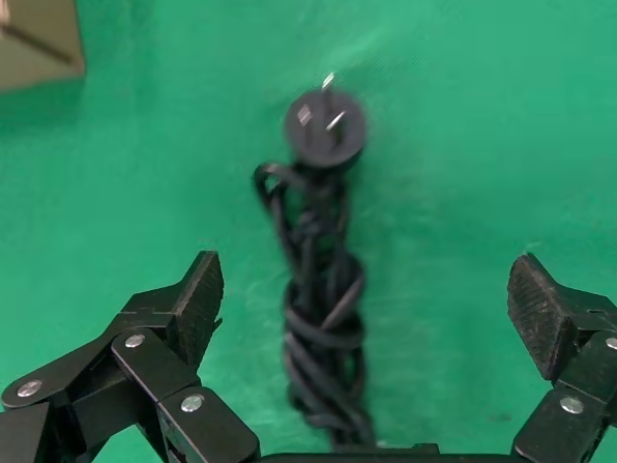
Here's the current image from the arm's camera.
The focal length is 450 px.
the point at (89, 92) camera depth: 8.9 inches
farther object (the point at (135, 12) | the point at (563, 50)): The point at (135, 12)
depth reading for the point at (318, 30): 8.0 inches
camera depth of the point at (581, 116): 7.1 inches
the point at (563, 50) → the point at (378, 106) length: 3.1 inches
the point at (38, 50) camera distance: 7.9 inches
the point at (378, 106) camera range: 7.8 inches
